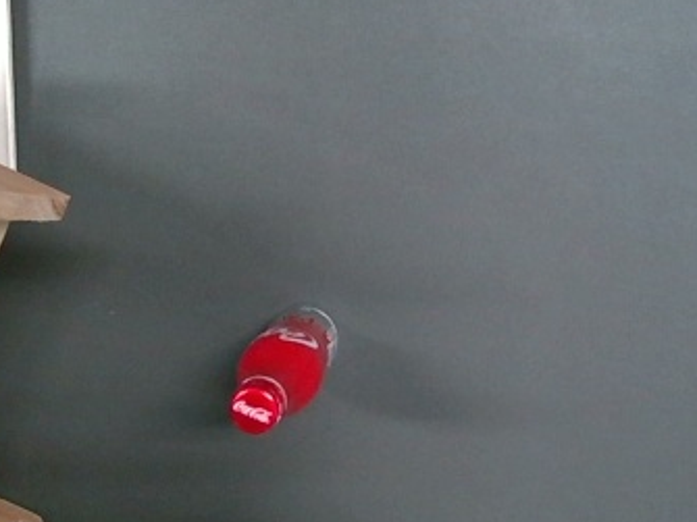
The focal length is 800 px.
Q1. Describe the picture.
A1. A red Coca-Cola bottle stands on a plain dark grey surface, seen from above, with light brown wooden-looking pieces at the left edge.

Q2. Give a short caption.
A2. Coca-Cola bottle on grey surface

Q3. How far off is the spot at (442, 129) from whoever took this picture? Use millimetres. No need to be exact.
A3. 593

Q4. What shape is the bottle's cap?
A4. The cap is round.

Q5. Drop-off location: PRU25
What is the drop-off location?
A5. The drop-off location is PRU25.

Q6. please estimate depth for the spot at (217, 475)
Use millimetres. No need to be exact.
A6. 632

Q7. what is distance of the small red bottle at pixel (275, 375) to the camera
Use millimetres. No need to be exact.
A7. 466

